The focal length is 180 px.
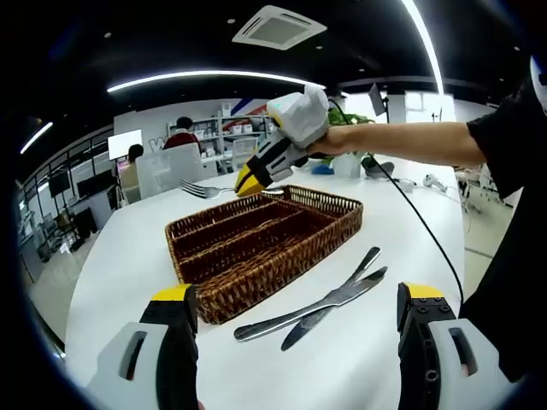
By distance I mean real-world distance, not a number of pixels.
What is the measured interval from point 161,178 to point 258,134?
3.563 meters

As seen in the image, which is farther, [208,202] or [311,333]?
[208,202]

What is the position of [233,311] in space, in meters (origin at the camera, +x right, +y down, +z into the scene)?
(-0.066, 0.119, 0.183)

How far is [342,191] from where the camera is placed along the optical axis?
603mm

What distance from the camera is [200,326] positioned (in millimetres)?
168

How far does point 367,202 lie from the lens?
19.59 inches

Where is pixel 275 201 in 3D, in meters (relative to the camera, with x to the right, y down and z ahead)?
(-0.032, -0.022, 0.419)

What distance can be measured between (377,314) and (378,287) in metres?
0.047

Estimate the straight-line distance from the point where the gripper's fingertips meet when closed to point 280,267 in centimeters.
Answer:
10.0

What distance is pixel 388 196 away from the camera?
53.3 cm

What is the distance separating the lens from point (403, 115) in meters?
3.228

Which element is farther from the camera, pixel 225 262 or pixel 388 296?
pixel 225 262

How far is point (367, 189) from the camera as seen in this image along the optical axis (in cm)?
62.0

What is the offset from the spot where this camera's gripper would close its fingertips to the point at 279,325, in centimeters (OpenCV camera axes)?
(-0.9, 8.1, 5.2)

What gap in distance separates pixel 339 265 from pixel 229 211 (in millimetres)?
283

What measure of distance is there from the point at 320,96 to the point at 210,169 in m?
2.757

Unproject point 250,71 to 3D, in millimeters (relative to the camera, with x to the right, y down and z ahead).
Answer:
(-807, -2898, 2897)

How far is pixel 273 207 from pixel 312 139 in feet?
0.655

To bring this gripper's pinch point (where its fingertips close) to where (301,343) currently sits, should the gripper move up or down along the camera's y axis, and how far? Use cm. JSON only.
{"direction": "down", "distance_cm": 9.0}

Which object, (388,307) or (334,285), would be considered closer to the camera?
(388,307)

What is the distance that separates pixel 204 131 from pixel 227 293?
13.836ft

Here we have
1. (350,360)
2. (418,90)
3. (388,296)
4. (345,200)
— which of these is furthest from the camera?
(418,90)

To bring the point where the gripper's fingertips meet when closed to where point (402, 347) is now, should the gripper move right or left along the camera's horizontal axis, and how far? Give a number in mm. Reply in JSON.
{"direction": "right", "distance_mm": 59}

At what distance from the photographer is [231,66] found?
2.566 metres

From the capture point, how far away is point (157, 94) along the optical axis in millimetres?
2519

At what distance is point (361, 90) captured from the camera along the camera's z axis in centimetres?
362.2

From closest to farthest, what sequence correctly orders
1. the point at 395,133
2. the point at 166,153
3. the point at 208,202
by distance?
1. the point at 395,133
2. the point at 208,202
3. the point at 166,153
